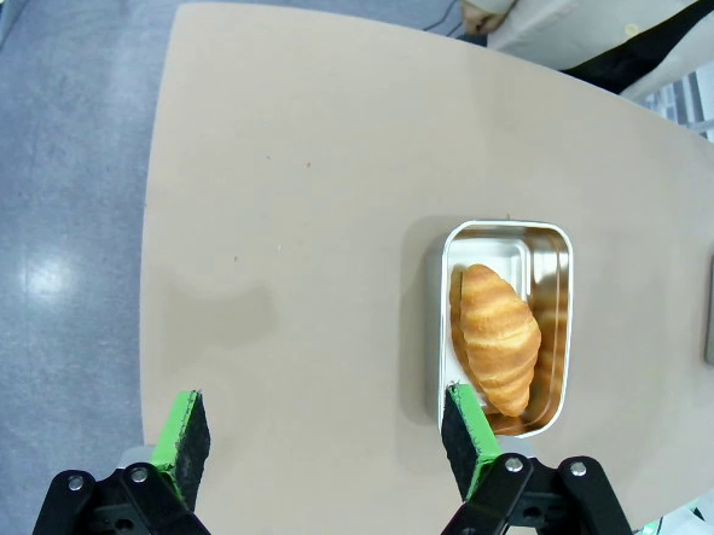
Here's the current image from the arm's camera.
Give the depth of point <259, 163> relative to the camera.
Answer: Approximately 0.340 meters.
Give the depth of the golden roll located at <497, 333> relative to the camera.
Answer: Approximately 0.348 meters.
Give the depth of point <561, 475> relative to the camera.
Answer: Approximately 0.088 meters.
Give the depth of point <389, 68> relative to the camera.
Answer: Approximately 0.361 meters.
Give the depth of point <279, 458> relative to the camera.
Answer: Approximately 0.355 meters.
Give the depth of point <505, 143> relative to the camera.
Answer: Approximately 0.391 meters.
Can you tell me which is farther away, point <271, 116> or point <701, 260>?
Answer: Point <701, 260>.
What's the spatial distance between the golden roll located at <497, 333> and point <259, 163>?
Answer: Approximately 0.238 meters.
